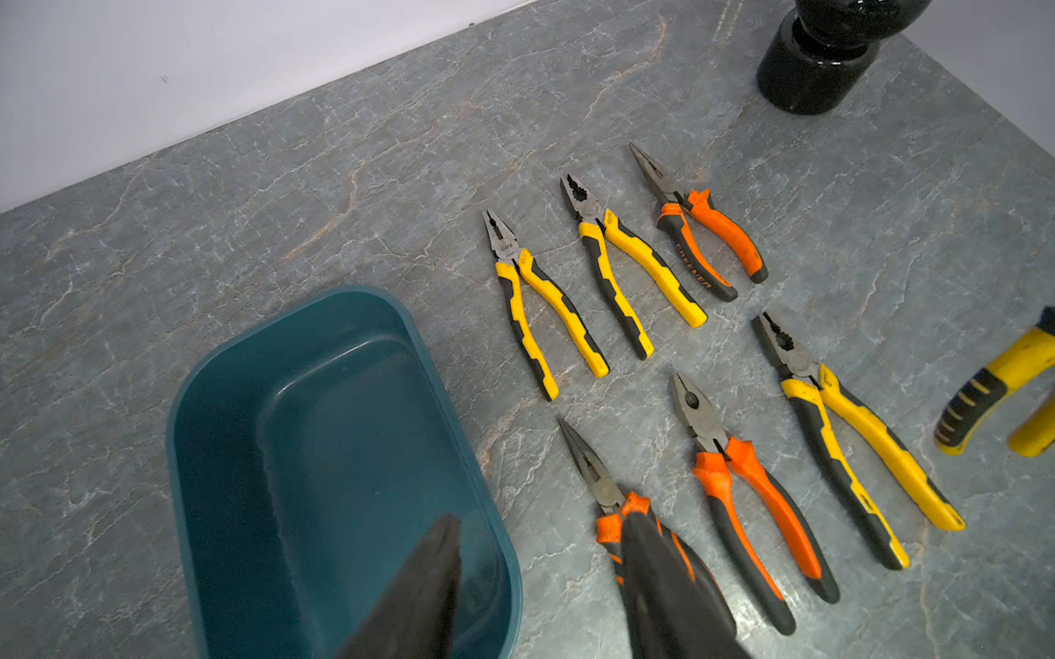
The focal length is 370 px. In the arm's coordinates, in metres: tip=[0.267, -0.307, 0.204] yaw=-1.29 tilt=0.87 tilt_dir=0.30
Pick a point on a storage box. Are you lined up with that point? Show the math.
Storage box: at (218, 457)
Going straight down, the gripper lands at: (538, 506)
Gap right in the picture: about -0.216 m
Gap up in the picture: about 0.029 m
Picture right, in the arm's axes = (cos(yaw), sin(yaw)) = (cos(-1.29), sin(-1.29)) = (0.277, -0.961)
Picture up, in the arm's axes = (-sin(yaw), cos(yaw)) = (0.961, 0.277)
Move = gap right * picture right + gap up * picture up = -0.216 * (0.277, -0.961) + 0.029 * (0.961, 0.277) = (-0.032, 0.216) m
Target = tip + move = (0.267, -0.307) + (-0.032, 0.216) = (0.235, -0.091) m
Distance to move = sqrt((-0.032)^2 + 0.216^2) = 0.218 m
Lined up (within 0.02 m)? 0.218 >= 0.02, so no
